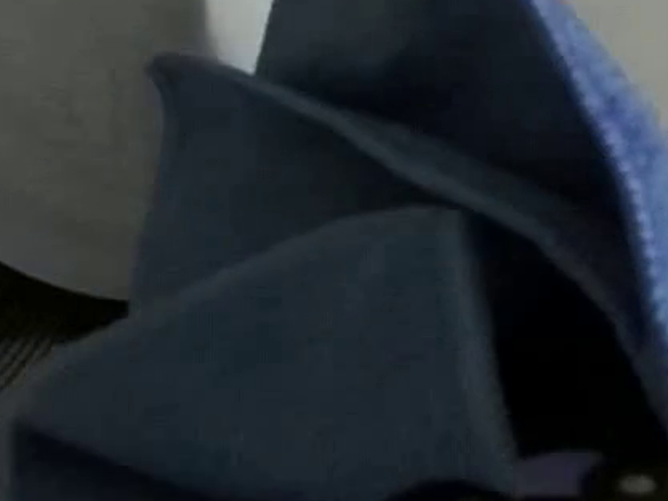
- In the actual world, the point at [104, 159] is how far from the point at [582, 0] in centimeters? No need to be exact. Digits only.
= 13
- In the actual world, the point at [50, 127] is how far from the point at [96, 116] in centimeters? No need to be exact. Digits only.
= 1
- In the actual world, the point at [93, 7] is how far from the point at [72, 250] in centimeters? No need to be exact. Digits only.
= 6
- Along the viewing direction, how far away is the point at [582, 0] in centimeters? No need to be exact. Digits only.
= 30
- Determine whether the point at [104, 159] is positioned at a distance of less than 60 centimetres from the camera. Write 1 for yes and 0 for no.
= 1
